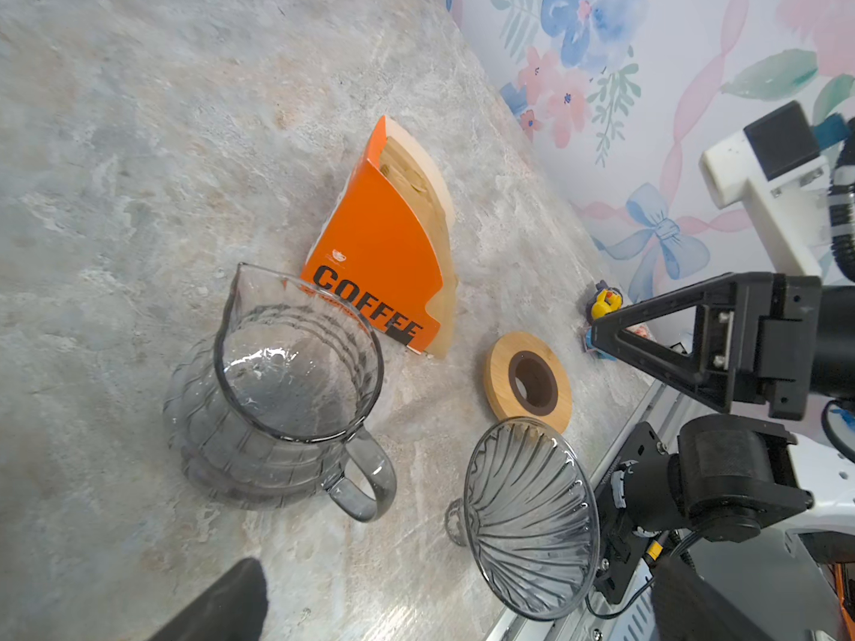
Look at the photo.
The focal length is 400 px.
tool tip to the orange box marked COFFEE near x=378, y=252, distance please
I need it in inches. Digits only.

8.7

